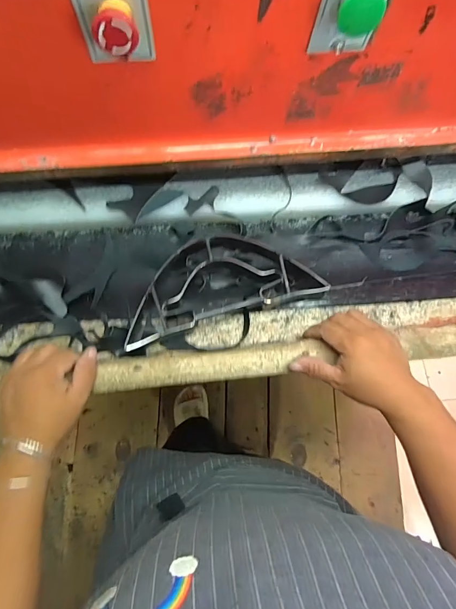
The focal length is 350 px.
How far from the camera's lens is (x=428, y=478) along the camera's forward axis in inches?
14.09

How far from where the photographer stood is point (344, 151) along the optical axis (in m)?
0.475

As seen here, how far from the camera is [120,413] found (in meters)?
1.251

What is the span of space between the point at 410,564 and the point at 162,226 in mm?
453

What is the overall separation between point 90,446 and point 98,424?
0.073 m

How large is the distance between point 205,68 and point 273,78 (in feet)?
0.253

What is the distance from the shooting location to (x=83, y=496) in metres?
1.170

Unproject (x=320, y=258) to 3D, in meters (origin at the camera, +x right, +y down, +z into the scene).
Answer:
(0.135, -0.068, 0.519)

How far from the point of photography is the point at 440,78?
1.297 ft

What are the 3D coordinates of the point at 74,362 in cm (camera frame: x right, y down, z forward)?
(-17.2, 6.4, 39.5)

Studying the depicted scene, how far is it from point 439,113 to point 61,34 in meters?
0.446

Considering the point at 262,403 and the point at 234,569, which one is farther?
the point at 262,403

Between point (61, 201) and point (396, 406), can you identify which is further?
point (61, 201)

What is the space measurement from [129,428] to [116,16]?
3.945 ft

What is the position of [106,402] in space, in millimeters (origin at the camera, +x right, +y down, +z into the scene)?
(-427, 341, 1248)

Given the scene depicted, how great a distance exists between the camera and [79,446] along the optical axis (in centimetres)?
120.2

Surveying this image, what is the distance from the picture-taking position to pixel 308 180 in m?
0.514

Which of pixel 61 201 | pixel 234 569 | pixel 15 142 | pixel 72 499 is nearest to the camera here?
pixel 234 569

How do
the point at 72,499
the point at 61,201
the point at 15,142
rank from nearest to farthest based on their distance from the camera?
the point at 15,142, the point at 61,201, the point at 72,499

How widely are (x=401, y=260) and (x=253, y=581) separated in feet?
1.498

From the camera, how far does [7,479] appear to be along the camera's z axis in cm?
33.2

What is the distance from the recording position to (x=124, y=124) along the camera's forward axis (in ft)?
1.346

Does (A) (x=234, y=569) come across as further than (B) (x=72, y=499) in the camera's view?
No
